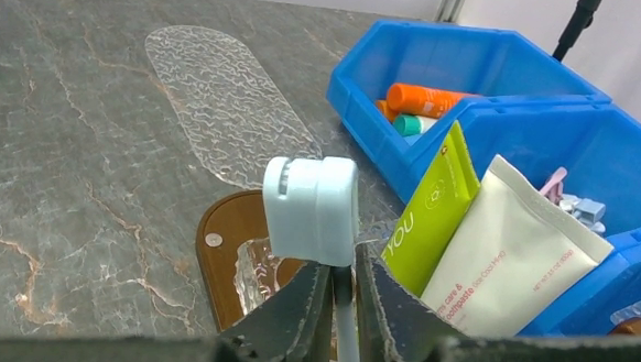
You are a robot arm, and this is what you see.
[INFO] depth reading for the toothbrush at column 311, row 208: 4.5 in
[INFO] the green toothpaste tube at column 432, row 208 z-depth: 7.7 in
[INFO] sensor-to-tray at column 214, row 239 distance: 12.6 in
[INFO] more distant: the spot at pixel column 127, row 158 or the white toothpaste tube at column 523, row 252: the spot at pixel column 127, row 158
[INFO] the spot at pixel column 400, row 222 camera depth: 8.7 in
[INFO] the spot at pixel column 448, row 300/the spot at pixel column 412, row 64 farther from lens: the spot at pixel column 412, row 64
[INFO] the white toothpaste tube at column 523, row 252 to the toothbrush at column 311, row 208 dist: 3.6 in
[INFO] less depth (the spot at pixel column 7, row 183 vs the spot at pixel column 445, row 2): the spot at pixel column 7, row 183
